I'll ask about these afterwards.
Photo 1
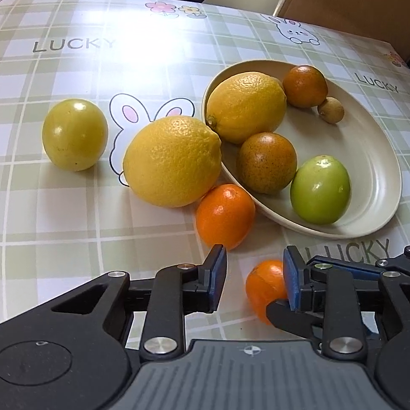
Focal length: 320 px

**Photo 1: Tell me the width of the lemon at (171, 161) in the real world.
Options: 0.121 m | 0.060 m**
0.060 m

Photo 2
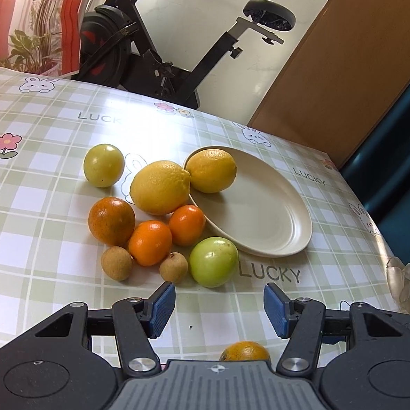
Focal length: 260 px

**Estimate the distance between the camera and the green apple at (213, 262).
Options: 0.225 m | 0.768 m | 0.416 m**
0.225 m

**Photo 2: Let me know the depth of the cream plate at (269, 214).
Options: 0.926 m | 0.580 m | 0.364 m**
0.364 m

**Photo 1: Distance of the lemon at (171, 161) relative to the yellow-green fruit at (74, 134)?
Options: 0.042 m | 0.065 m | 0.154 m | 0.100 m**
0.065 m

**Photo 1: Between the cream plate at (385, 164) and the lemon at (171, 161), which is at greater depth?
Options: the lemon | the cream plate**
the cream plate

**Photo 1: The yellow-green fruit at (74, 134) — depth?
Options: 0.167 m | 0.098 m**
0.167 m

